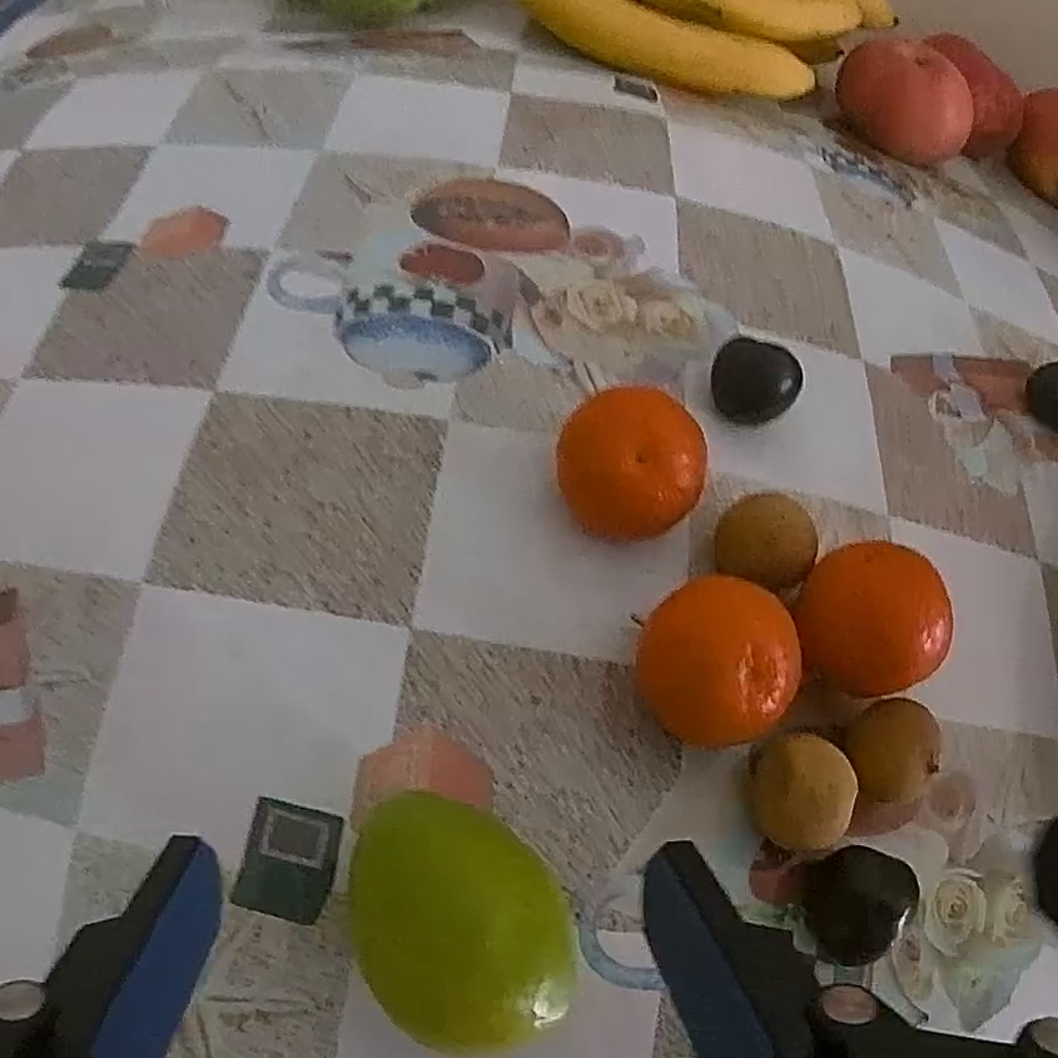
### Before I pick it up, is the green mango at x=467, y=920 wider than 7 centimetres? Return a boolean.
False

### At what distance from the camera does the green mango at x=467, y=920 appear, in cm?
12.8 centimetres.

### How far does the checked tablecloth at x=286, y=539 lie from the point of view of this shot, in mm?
186 millimetres.

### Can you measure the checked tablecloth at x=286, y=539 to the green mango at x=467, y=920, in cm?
10.3 centimetres.

